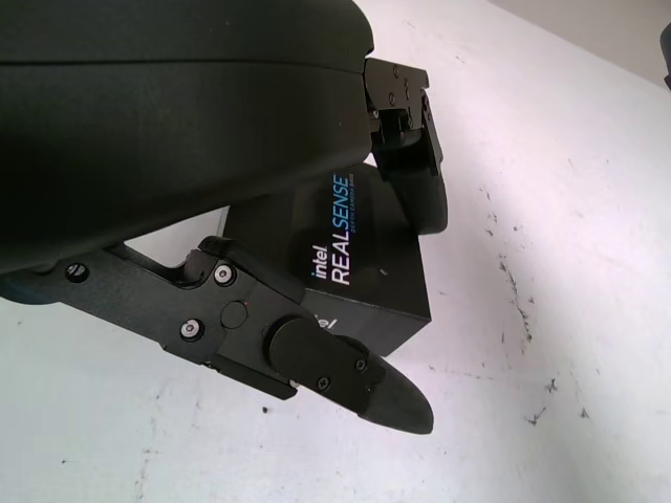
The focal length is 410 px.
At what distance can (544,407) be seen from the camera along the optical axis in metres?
0.226

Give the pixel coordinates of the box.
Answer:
(362, 257)

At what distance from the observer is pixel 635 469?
23.0 cm

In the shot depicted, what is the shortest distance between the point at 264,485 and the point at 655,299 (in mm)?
318

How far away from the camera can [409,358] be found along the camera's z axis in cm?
20.8

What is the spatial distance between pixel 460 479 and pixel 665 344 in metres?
0.211

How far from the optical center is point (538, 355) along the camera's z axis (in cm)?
24.2

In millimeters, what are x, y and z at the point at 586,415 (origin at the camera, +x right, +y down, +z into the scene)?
(145, 97, 235)

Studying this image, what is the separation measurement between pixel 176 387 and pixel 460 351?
0.471 ft

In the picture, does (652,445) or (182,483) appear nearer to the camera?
(182,483)

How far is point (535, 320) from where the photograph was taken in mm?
253

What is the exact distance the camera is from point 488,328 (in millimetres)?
237

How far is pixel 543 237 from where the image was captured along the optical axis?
29.5 centimetres

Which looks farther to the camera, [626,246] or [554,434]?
[626,246]

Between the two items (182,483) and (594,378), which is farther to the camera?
(594,378)

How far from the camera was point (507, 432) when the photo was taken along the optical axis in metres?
0.209

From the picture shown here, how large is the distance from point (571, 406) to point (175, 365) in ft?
0.708

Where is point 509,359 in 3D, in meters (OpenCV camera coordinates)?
(0.099, 0.064, 0.232)
